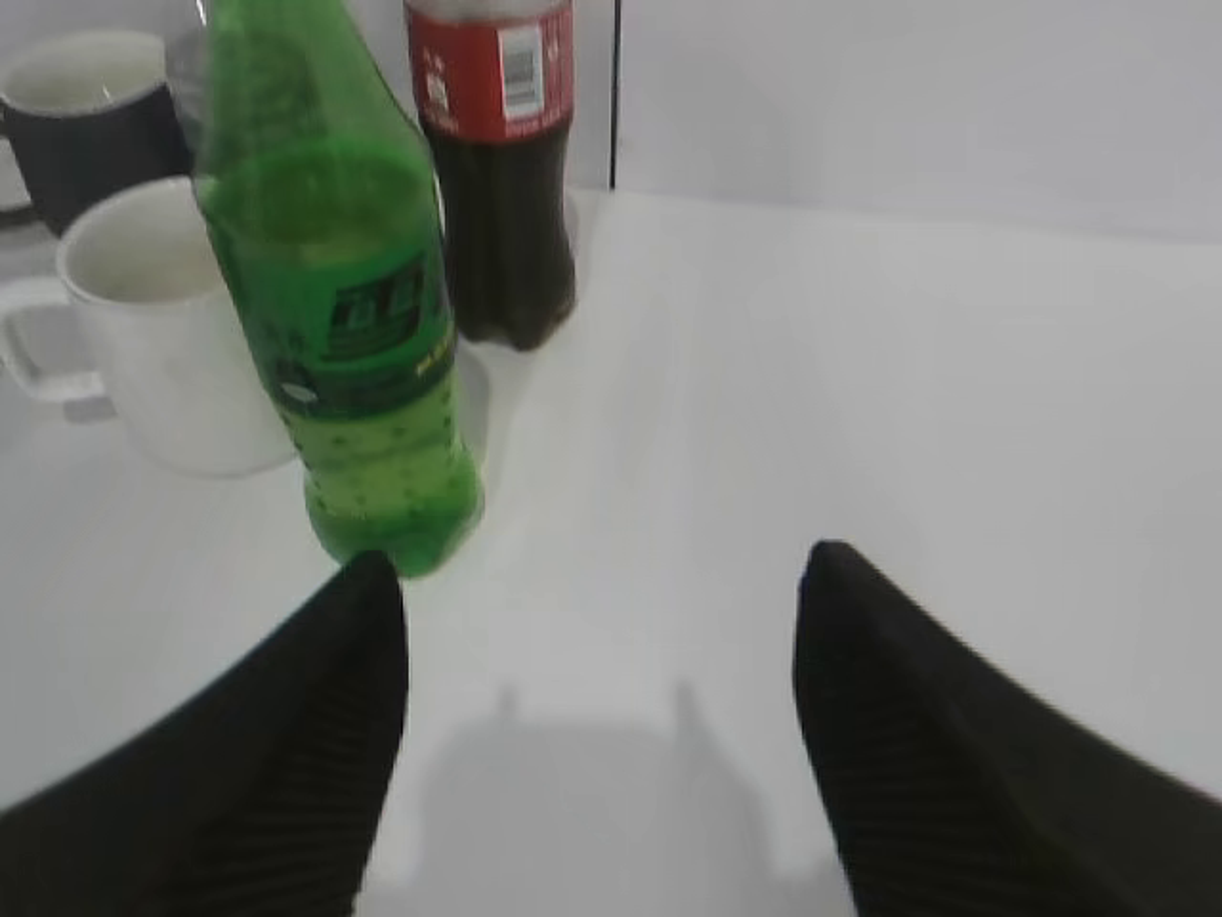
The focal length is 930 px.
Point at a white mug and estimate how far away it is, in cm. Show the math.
Pixel: (138, 272)
Opposite edges: (76, 222), (172, 469)
Span in pixels = √((172 − 76)² + (469 − 222)²) = 265 px
Physical span ≈ 9.7 cm
Depth = focal length × physical span / span in pixels = 930 × 9.7 / 265 = 34.0 cm
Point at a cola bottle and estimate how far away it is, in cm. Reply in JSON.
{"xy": [489, 58], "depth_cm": 32.7}
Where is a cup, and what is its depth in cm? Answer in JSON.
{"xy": [65, 90], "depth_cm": 45.7}
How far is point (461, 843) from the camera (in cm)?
27.7
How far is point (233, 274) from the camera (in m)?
0.242
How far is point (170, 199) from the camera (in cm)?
36.4
